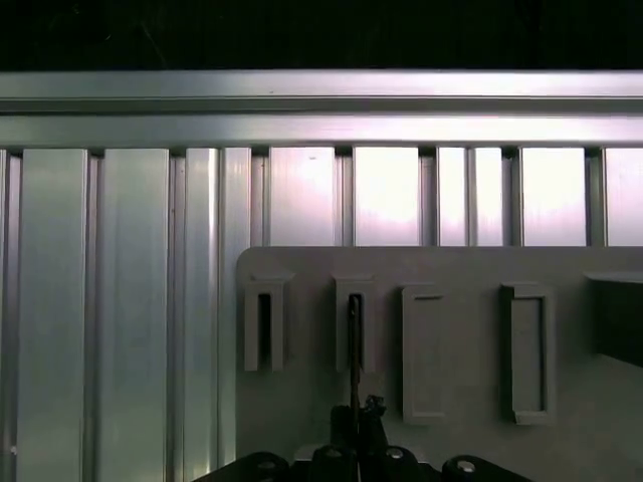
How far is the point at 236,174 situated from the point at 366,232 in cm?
6.7

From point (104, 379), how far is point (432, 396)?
150 millimetres

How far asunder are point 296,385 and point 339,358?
0.024 metres

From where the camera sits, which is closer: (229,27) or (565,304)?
(565,304)

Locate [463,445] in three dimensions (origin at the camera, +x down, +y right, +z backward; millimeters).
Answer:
(91, 64, -178)

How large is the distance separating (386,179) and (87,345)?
160mm

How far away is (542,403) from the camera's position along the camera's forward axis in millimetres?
169

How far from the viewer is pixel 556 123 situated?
188mm

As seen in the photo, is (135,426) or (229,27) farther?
(229,27)

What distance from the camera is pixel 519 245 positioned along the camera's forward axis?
0.186 metres

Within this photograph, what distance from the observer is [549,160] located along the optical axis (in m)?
0.188

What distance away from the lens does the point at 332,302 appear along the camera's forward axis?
0.179 metres

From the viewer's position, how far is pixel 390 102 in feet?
0.617

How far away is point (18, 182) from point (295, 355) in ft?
0.514

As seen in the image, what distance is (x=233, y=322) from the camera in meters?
0.185

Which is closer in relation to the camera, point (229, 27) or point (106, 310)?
point (106, 310)

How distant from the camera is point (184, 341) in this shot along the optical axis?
18.5cm

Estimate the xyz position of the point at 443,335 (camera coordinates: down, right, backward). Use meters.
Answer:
(0.041, 0.055, -0.179)

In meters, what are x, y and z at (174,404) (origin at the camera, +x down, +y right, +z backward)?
(0.075, -0.069, -0.185)

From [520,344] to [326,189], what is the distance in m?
0.110

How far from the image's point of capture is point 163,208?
0.186 meters
